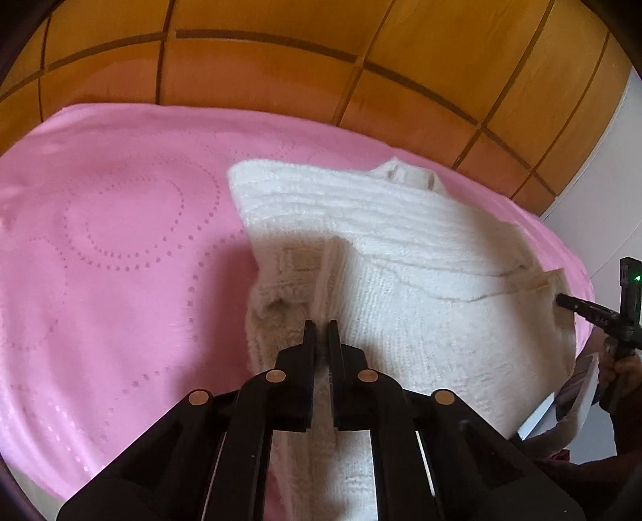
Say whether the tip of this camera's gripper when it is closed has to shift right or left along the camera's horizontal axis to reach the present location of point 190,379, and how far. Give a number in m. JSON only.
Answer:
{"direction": "left", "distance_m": 0.073}

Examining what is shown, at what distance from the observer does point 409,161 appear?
47.7 centimetres

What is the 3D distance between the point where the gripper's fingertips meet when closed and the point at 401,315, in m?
0.068

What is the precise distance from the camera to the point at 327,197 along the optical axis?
21.3cm

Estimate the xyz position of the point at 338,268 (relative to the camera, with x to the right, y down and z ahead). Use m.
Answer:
(0.012, 0.000, 0.157)

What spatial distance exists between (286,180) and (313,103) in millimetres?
337

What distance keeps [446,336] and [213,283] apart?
0.174 metres

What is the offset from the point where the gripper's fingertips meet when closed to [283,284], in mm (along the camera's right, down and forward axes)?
(-21, -25, 20)

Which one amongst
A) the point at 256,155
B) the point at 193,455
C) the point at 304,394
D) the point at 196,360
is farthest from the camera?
the point at 256,155

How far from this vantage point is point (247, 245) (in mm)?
186

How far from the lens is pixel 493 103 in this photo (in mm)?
432

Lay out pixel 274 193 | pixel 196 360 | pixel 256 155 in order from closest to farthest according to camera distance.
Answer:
pixel 196 360
pixel 274 193
pixel 256 155

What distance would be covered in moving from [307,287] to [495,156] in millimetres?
804

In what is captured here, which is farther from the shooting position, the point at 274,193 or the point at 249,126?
the point at 249,126

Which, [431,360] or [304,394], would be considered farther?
[431,360]

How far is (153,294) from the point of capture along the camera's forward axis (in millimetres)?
136

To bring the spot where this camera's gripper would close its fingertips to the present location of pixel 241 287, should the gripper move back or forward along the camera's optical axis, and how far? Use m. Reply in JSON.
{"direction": "forward", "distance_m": 0.033}

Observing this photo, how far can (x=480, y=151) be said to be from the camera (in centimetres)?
57.1

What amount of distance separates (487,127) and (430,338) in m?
0.688

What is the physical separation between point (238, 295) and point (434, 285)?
6.12 inches

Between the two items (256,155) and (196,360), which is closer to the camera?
(196,360)

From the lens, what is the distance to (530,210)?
83.3 cm

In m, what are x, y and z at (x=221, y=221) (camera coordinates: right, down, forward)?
(-0.080, -0.039, 0.191)

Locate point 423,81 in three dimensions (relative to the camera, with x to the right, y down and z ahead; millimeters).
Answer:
(226, -411, 395)

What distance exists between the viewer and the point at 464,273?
213 millimetres

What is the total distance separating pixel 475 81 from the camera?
38.7 centimetres

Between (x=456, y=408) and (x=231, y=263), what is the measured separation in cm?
16.1
